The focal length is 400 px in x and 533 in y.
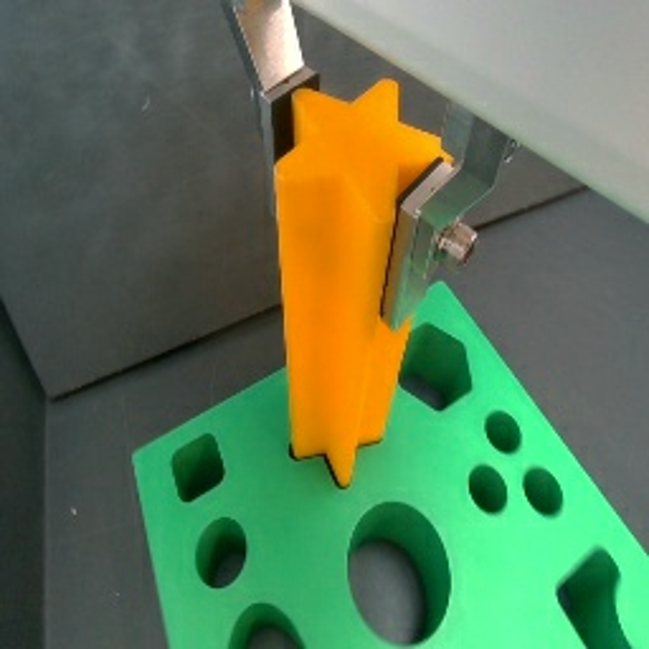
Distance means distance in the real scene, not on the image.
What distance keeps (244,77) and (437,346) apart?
21.4 cm

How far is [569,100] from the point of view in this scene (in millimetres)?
63

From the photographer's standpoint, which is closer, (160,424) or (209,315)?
(160,424)

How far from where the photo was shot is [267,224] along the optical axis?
330mm

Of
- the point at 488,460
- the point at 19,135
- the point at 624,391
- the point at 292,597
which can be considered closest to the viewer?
the point at 292,597

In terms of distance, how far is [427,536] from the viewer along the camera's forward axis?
0.220 metres

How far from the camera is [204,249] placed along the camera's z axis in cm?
31.5

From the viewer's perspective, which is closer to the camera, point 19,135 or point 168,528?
point 168,528

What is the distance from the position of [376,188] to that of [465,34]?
43 millimetres

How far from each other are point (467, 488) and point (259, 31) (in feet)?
0.653

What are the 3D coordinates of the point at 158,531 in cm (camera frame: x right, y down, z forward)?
(-8.4, 8.1, 20.9)

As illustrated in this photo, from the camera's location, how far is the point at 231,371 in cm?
31.7

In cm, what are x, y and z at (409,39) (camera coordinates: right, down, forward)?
(1.8, -4.3, 7.8)

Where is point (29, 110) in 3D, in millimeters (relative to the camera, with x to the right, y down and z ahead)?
(-196, -111, 268)

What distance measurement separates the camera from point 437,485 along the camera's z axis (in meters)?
0.224

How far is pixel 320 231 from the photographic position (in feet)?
0.406

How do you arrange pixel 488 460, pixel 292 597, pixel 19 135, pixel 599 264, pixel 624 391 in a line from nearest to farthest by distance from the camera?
pixel 292 597
pixel 488 460
pixel 19 135
pixel 624 391
pixel 599 264

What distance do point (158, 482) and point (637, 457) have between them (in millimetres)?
331

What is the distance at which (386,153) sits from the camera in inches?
4.62

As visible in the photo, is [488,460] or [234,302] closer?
[488,460]

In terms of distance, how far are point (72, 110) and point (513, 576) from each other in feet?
1.155

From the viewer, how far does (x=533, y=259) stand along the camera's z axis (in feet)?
1.256

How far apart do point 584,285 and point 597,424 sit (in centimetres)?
11.5
